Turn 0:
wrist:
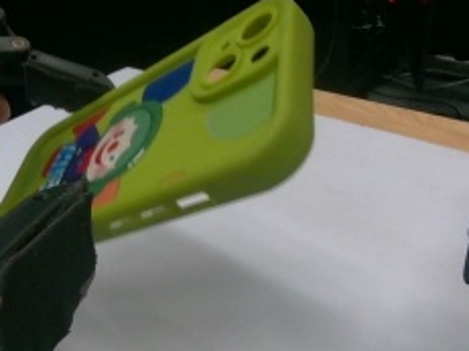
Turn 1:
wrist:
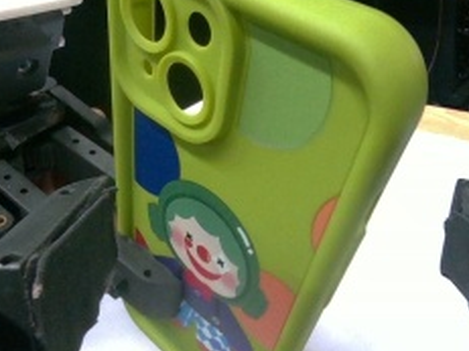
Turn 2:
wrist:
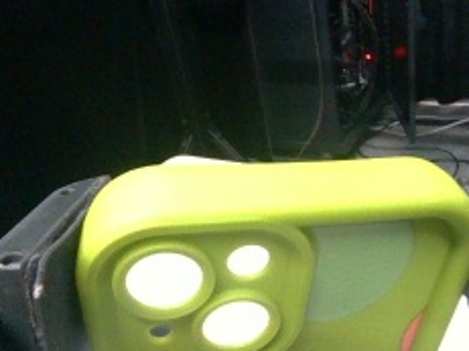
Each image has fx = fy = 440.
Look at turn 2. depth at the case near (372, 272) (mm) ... 81
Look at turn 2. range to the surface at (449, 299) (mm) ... 85
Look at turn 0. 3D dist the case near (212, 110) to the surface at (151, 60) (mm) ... 1528
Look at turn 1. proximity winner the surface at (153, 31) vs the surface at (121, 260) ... surface at (153, 31)
